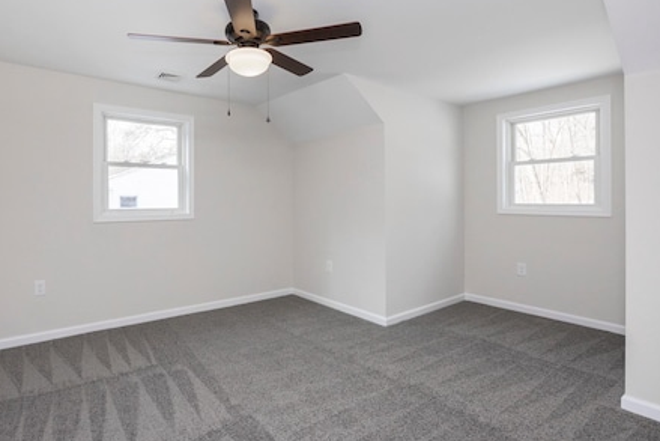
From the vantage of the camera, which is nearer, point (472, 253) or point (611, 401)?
point (611, 401)

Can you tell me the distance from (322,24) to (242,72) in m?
0.70

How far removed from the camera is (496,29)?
104 inches

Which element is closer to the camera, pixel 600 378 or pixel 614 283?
pixel 600 378

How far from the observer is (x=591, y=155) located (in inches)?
158

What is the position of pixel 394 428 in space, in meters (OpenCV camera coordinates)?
(0.34, 1.15, 2.21)

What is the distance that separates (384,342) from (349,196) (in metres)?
1.56

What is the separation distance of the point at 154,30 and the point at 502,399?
331 centimetres

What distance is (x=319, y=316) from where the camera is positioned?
13.5ft

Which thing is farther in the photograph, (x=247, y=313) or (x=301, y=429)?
(x=247, y=313)

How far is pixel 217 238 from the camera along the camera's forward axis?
425cm

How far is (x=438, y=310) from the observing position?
448cm

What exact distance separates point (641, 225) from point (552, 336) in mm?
1675

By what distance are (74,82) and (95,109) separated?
0.94 ft

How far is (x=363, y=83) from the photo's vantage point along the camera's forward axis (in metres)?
3.60

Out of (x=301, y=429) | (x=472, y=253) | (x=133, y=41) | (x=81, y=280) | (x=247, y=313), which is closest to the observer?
(x=301, y=429)

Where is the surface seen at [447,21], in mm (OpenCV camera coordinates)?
(735, -1290, 2492)

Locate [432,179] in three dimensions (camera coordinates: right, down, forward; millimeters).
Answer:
(1115, -474, 4430)

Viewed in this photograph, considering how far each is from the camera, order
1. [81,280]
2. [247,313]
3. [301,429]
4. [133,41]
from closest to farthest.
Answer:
[301,429]
[133,41]
[81,280]
[247,313]

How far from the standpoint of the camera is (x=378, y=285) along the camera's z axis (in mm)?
4000

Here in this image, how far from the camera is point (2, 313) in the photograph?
290cm

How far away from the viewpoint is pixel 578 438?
222 centimetres

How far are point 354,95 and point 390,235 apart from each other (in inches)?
56.6
